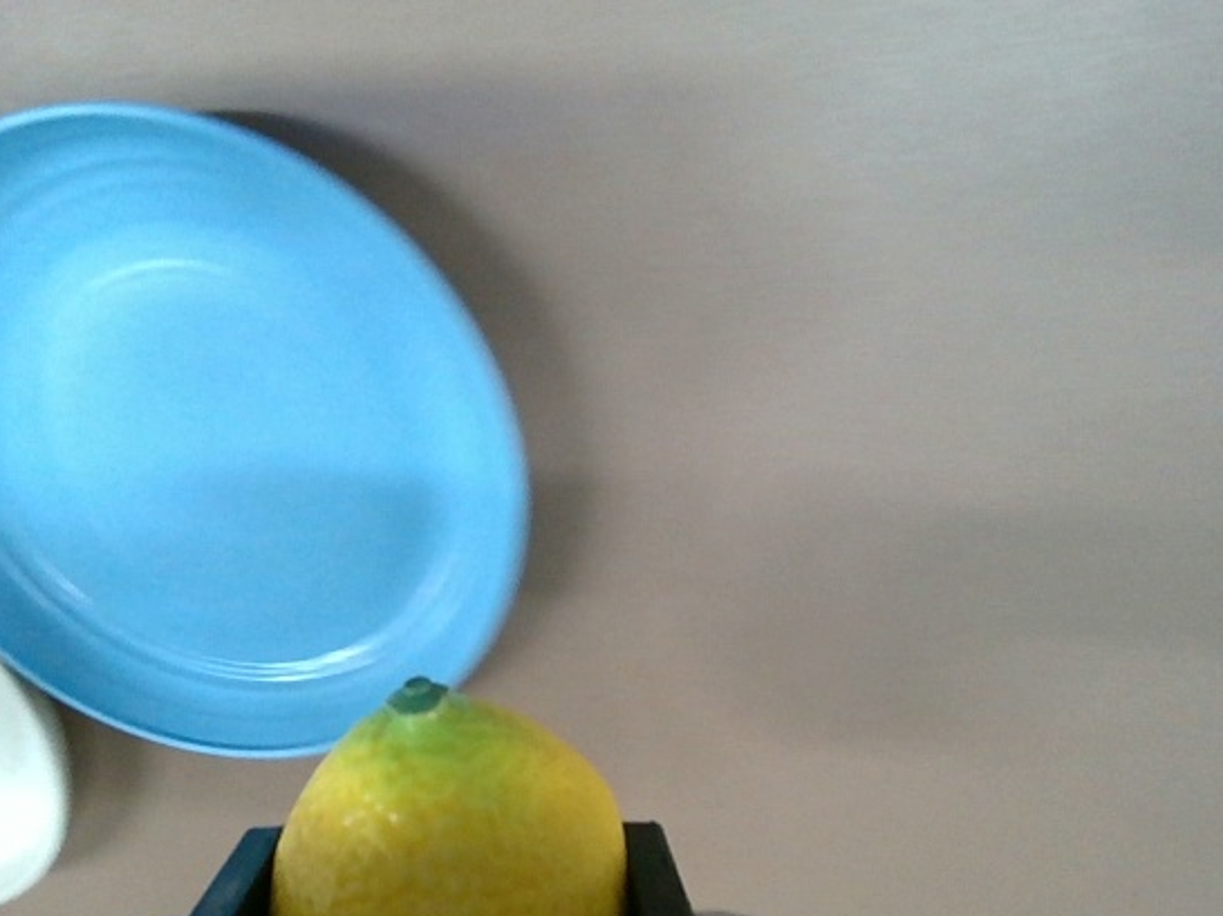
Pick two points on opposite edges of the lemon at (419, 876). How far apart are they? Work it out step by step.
True span ~ 5.3 cm
Endpoints: (274, 876), (623, 876)
Span in the image = 623 - 274 = 349 px
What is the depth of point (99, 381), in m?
0.259
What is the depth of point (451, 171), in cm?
22.4
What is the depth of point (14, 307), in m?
0.251
